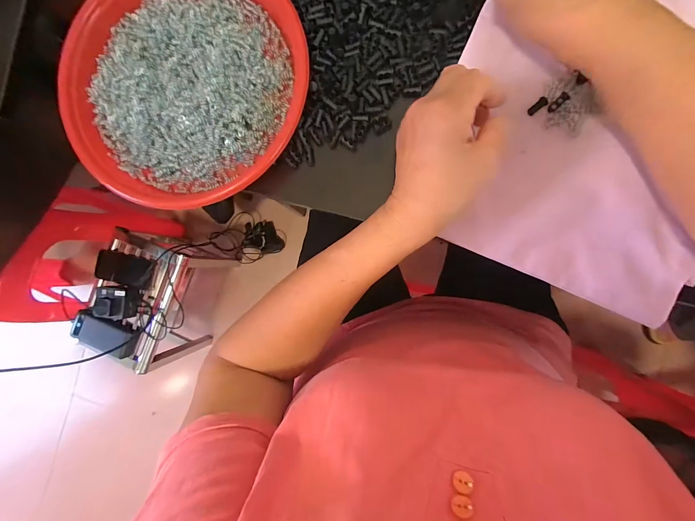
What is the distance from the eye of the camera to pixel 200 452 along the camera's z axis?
0.223 meters

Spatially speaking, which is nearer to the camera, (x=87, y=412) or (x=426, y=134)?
(x=426, y=134)

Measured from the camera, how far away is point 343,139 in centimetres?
29.9

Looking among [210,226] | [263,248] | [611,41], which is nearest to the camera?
[611,41]

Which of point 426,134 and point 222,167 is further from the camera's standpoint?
point 222,167

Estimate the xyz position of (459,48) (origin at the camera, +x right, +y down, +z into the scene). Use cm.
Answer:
(10.0, -18.8, 28.5)

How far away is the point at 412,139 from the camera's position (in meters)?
0.233

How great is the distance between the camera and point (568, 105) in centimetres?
27.7

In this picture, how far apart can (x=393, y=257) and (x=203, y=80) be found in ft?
0.785

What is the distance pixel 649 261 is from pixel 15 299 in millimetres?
1124

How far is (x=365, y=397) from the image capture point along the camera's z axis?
0.231 metres

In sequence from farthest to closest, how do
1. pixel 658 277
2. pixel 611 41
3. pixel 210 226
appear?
1. pixel 210 226
2. pixel 658 277
3. pixel 611 41

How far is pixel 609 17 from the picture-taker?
20.0 cm

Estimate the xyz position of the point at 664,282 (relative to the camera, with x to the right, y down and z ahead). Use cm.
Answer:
(26.1, 1.8, 26.3)

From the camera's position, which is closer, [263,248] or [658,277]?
[658,277]

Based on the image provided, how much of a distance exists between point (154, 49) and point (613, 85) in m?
0.390

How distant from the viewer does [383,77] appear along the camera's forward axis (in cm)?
29.6

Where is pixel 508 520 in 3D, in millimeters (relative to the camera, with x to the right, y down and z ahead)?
(90, 145, 178)

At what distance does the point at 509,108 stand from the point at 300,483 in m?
0.334

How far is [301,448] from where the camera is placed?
0.708 ft

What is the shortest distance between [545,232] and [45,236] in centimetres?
103.6

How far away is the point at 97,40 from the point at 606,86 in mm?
452

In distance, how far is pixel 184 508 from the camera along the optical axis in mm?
191
